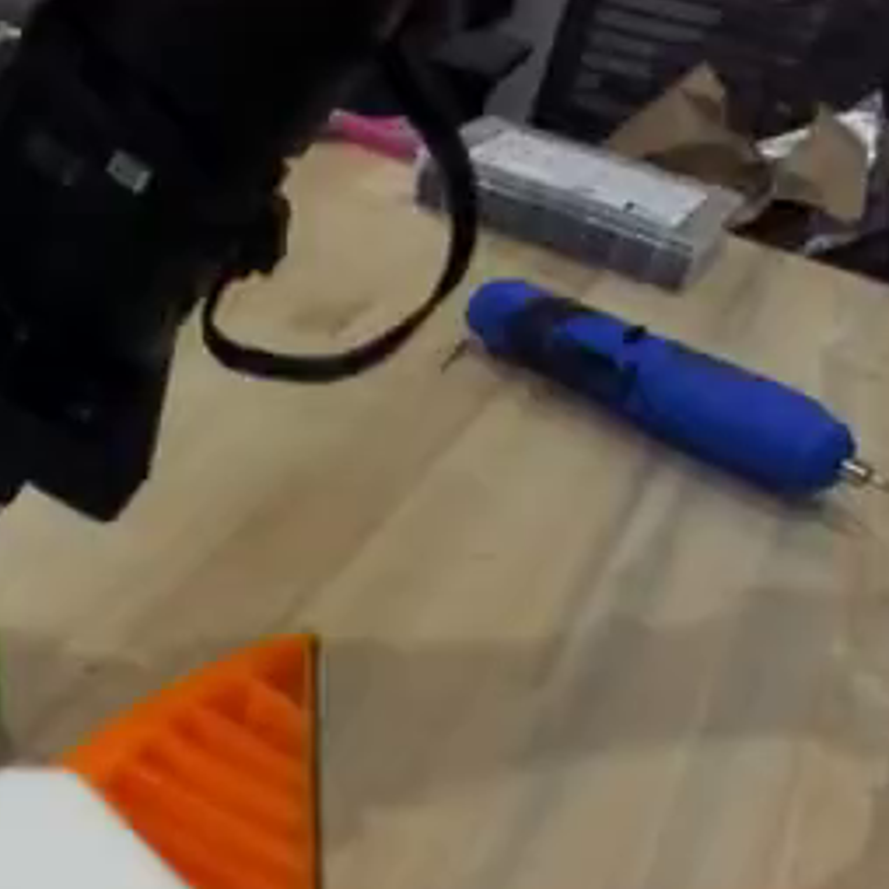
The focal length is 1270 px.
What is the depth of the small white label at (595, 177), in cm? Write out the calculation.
Actual size ~ 14.7 cm
Edges: (486, 143), (693, 209)
Size in the image = sqrt((693 - 486)**2 + (209 - 143)**2) = 217 px
Distance = focal length * actual size / size in the image = 1270 * 14.7 / 217 = 86.0 cm
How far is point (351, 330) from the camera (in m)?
0.672
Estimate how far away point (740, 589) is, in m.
0.537
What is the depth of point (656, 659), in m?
0.488
